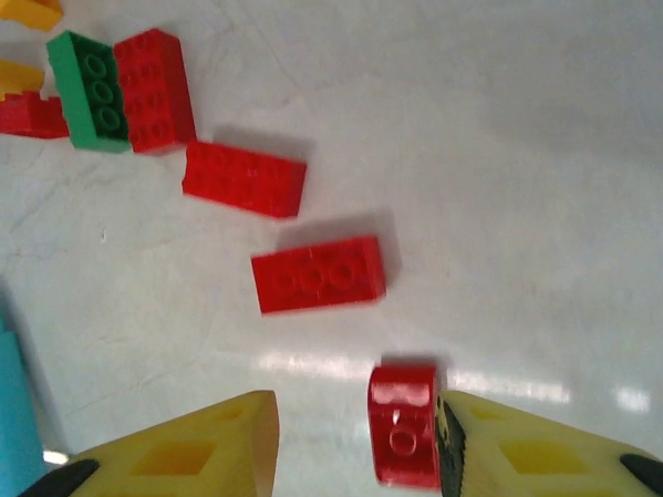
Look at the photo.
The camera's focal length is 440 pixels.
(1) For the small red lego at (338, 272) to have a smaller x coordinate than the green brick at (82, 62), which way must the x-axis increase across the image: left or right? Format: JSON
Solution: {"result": "left"}
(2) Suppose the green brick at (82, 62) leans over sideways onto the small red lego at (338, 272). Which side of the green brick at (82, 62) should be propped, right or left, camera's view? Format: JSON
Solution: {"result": "right"}
